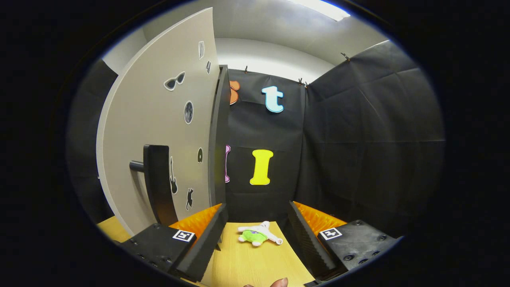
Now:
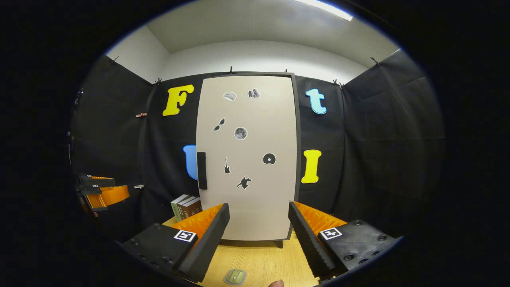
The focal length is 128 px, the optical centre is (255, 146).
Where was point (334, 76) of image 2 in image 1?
[301, 75]
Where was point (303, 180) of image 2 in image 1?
[251, 181]
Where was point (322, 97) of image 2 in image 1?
[280, 95]
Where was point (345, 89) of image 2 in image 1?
[310, 88]
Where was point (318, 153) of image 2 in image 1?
[270, 153]
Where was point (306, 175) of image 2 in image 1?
[256, 177]
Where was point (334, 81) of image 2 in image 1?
[300, 80]
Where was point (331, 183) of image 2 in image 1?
[286, 186]
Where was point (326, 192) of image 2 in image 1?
[280, 196]
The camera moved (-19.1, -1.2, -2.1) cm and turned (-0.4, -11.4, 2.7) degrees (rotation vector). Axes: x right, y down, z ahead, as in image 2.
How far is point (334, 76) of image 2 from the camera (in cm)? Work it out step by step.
Same point in image 1: (301, 75)
Lens distortion: too large to triangulate
Estimated depth ≈ 94.4 cm
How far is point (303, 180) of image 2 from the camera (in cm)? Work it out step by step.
Same point in image 1: (251, 181)
Lens distortion: too large to triangulate
Estimated depth ≈ 85.2 cm
